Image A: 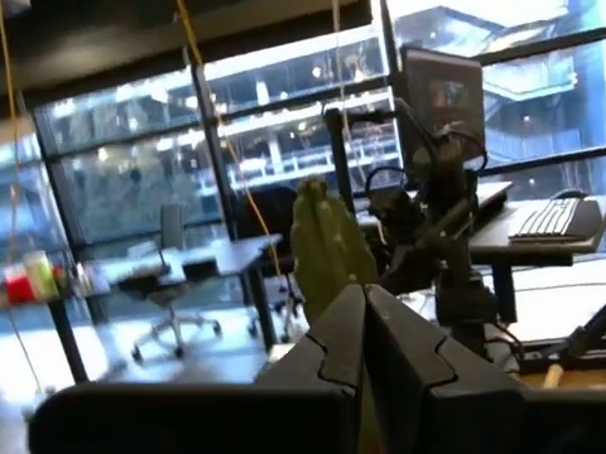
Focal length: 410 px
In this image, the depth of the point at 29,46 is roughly 3.19 m.
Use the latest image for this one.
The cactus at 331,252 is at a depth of 0.31 m.
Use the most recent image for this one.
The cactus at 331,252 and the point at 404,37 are 3.10 m apart.
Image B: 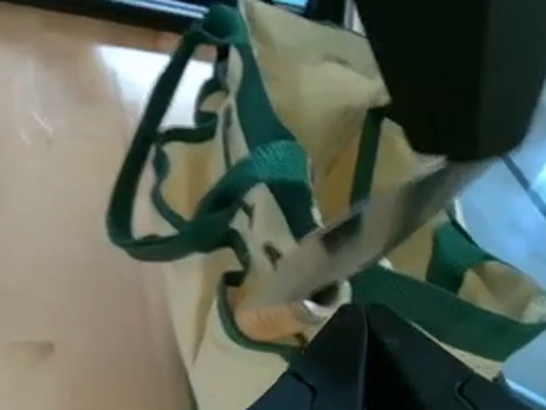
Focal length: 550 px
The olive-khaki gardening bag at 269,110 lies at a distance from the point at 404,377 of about 0.14 m.
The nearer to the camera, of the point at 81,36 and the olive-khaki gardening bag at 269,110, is the olive-khaki gardening bag at 269,110.
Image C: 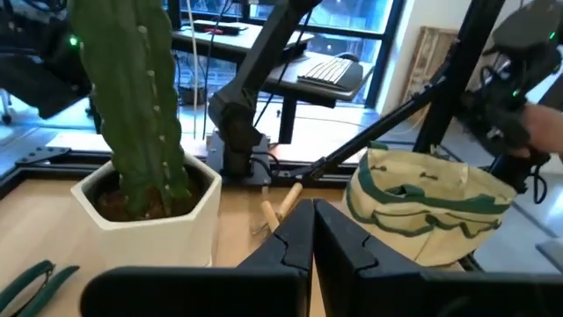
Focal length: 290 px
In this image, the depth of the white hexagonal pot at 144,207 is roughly 0.29 m.
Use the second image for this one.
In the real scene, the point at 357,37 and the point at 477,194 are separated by 1.99 m, point to point.
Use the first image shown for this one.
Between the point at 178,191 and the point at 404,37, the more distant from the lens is the point at 178,191.
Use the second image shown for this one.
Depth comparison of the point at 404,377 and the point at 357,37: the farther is the point at 357,37.
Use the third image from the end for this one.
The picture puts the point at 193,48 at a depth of 3.00 m.
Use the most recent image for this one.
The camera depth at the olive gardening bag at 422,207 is 0.34 m.
